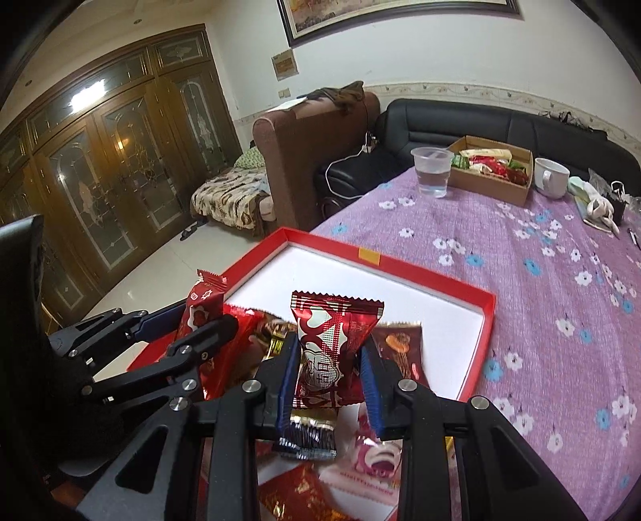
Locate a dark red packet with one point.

(x=333, y=345)

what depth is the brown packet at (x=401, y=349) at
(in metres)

roughly 0.2 metres

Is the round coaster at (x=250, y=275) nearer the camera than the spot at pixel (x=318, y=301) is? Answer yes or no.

I can't answer that: there isn't a round coaster in the photo.

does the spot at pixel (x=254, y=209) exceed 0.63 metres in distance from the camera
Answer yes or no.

yes

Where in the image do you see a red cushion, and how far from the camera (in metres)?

The camera can't see the red cushion from here.

